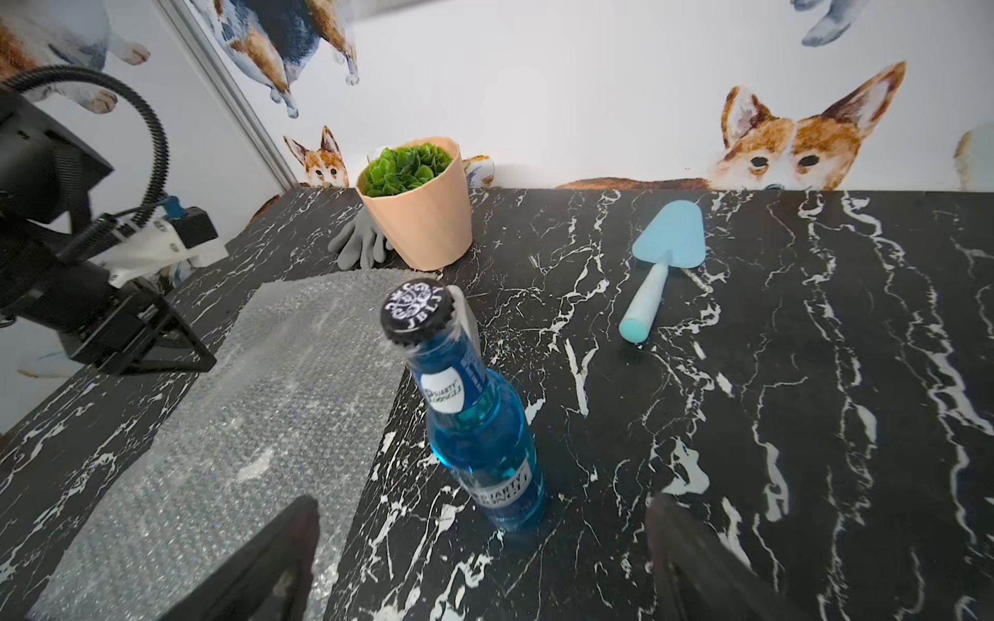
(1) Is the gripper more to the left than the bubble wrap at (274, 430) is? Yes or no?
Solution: No
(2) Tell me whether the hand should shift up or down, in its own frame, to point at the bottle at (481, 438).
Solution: down
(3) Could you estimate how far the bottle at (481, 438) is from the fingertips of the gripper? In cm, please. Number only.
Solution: 7.5
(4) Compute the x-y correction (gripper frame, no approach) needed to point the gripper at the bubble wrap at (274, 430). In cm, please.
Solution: 23.4 left, 19.2 down
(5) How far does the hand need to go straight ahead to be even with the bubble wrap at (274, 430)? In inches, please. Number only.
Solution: 9.0
